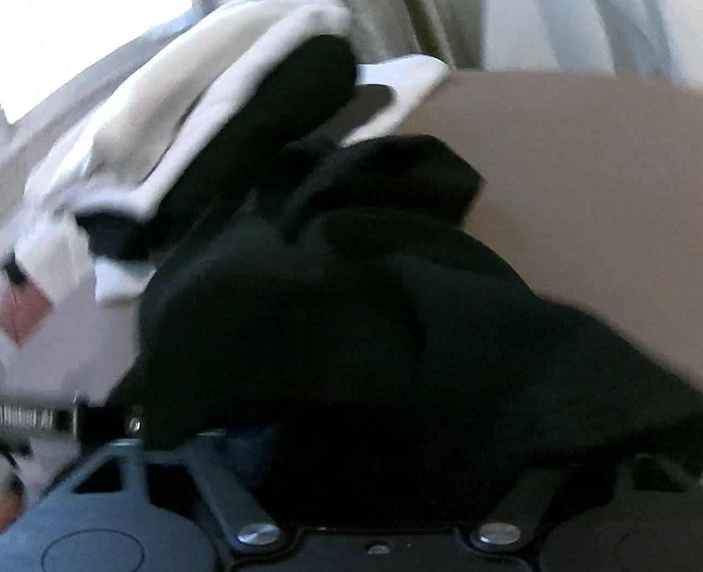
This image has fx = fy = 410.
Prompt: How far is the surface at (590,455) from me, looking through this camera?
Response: 0.070 m

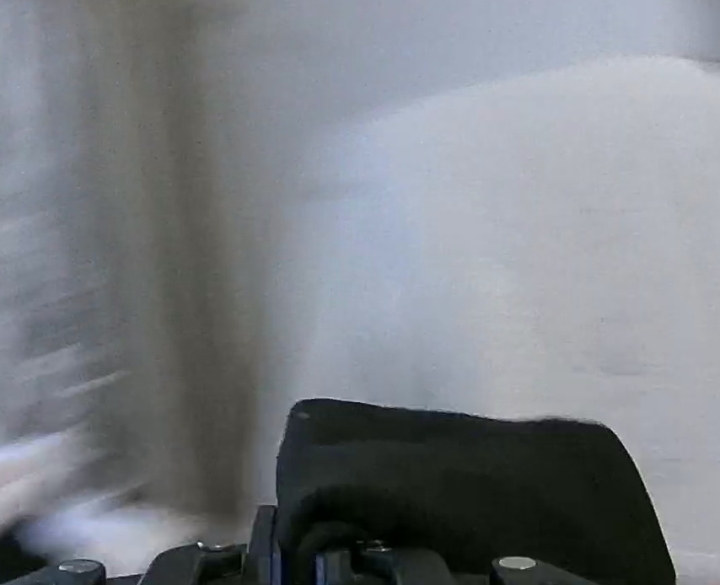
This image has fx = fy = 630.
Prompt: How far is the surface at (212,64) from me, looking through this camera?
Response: 1.419 m

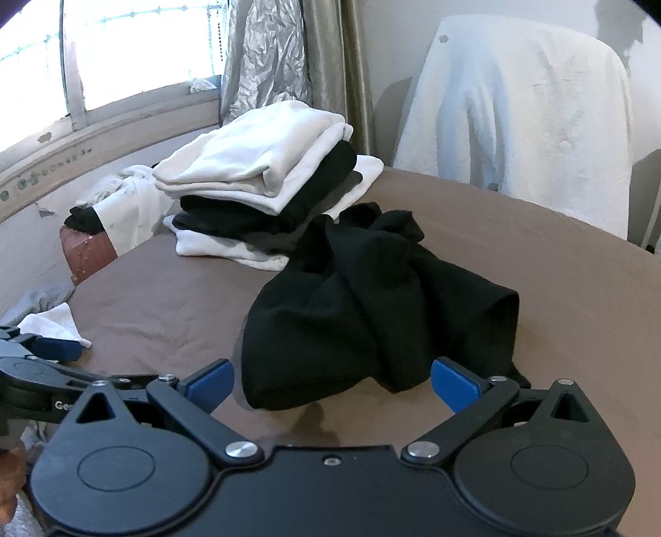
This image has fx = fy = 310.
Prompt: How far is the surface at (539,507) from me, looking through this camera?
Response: 0.033 m

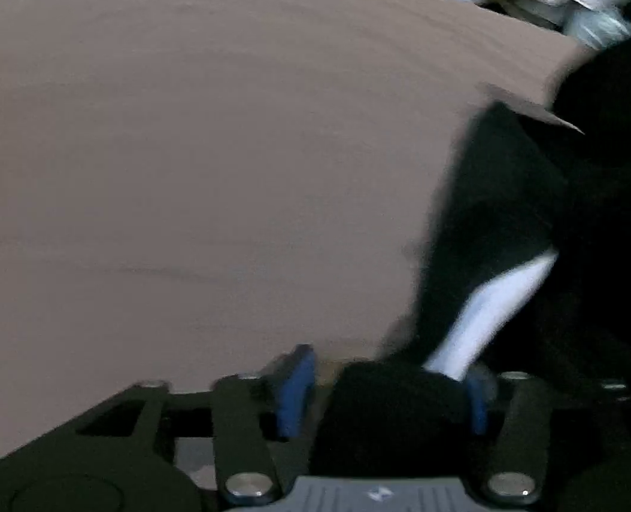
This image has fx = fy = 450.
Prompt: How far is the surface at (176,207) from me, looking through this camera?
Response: 0.198 m

